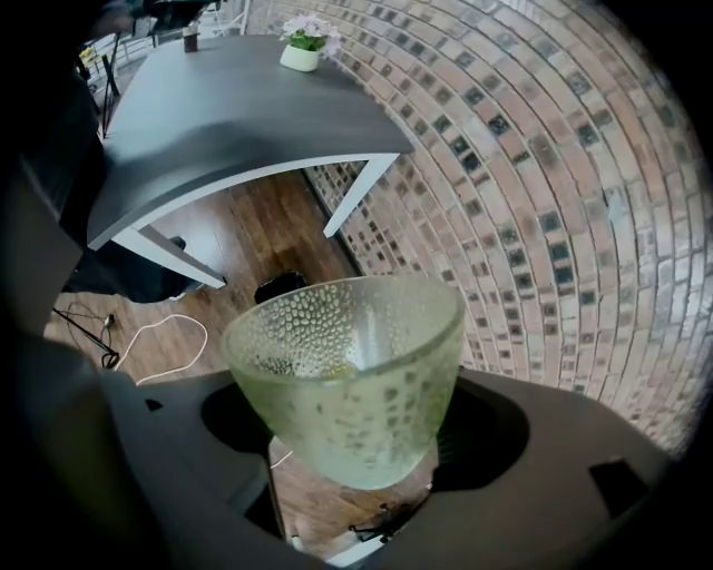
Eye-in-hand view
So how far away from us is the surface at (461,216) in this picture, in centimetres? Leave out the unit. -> 44.5
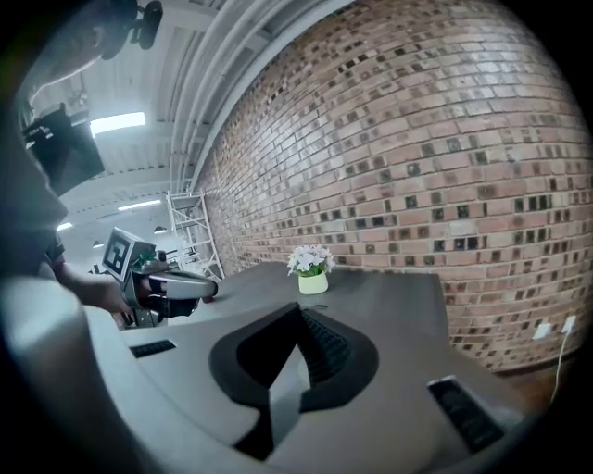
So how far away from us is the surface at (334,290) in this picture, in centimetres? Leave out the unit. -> 55.0
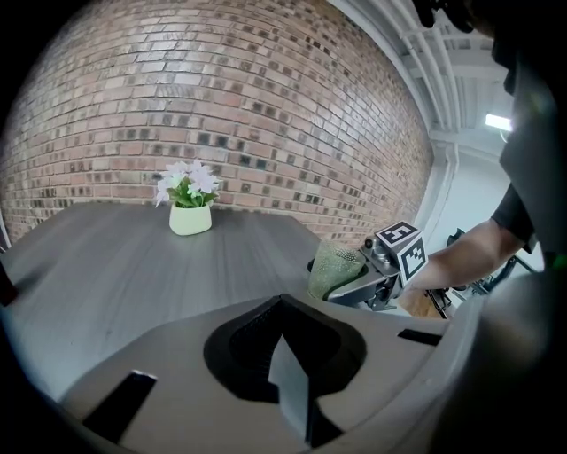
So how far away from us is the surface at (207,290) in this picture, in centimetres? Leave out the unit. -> 21.1
